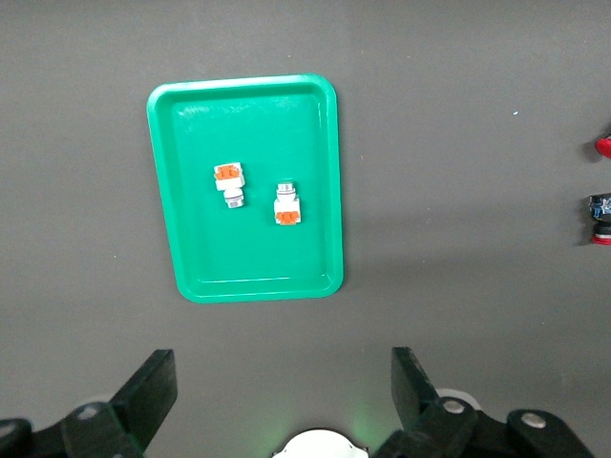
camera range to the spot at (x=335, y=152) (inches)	20.7
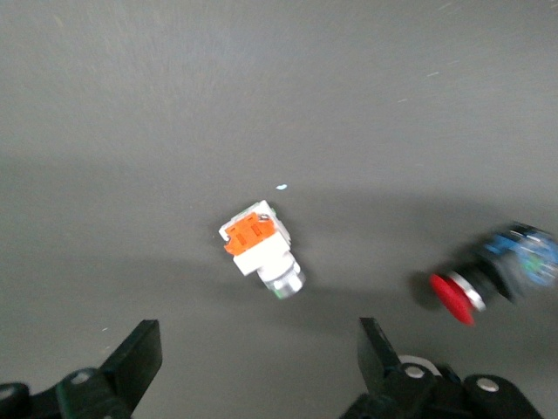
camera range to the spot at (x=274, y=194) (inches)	9.4
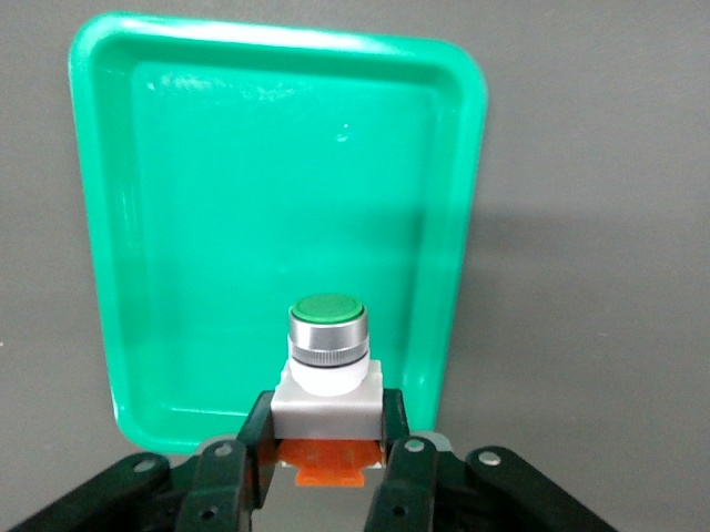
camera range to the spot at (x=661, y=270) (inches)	13.4
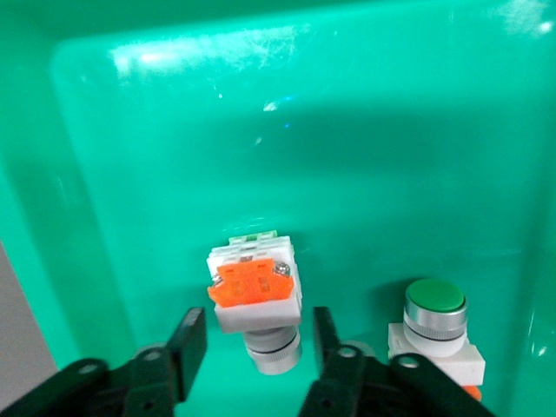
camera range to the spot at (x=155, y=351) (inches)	4.6
